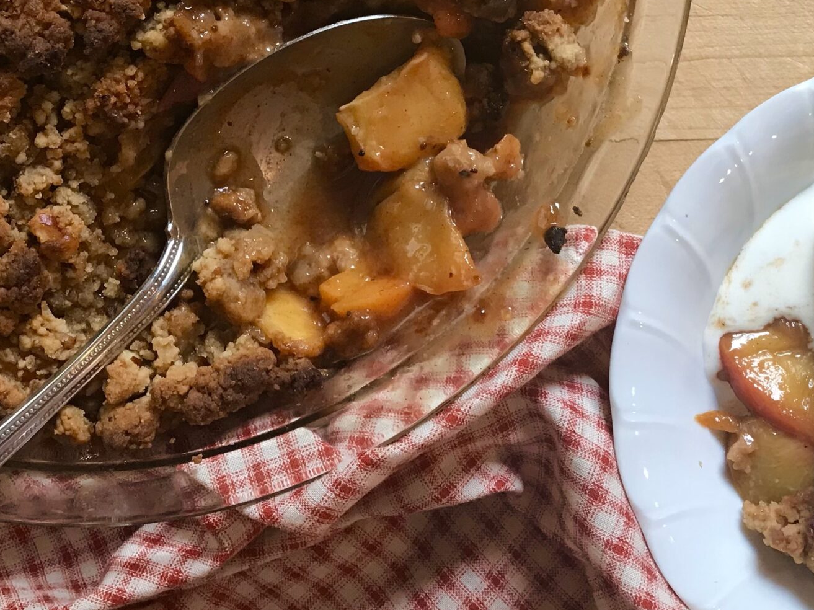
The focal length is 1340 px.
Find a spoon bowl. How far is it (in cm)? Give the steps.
Pixel: (285, 116)
Endpoints: (171, 206), (421, 18)
Span in the image = √((421 − 171)² + (206 − 18)²) = 313 px
Actual span ≈ 6.6 cm
Depth = focal length × actual span / span in the image = 1340 × 6.6 / 313 = 28.3 cm
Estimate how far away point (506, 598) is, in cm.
32.9
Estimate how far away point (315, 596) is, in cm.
32.7
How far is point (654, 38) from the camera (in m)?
0.282
